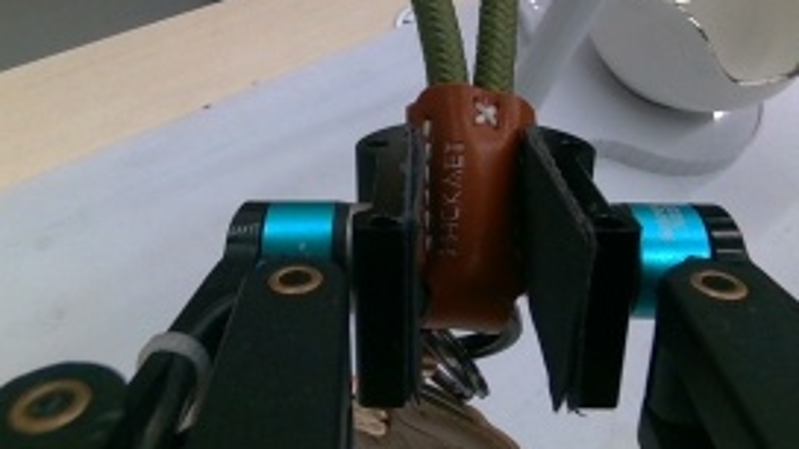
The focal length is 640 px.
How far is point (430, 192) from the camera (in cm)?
10.8
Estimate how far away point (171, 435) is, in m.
0.06
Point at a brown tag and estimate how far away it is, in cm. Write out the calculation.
Position in the image: (471, 118)
Edge pixels: (471, 86), (471, 327)
Apparent size = 327 − 86 = 241 px
Actual size ≈ 4.2 cm
Depth = focal length × actual size / apparent size = 640 × 4.2 / 241 = 11.2 cm
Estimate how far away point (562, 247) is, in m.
0.08
